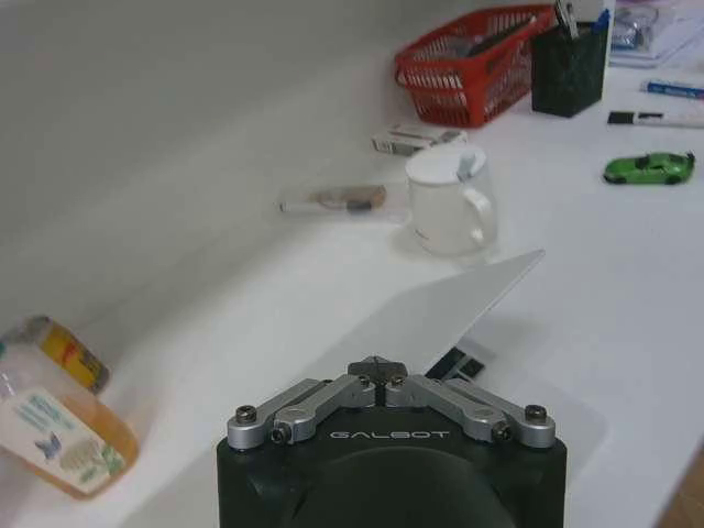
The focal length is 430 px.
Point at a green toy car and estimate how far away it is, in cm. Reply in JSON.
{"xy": [649, 167], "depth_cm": 47.4}
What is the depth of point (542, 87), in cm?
64.9
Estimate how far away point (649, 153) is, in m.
0.525
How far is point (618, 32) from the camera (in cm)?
72.3
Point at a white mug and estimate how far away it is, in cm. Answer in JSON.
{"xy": [450, 200], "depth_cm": 43.0}
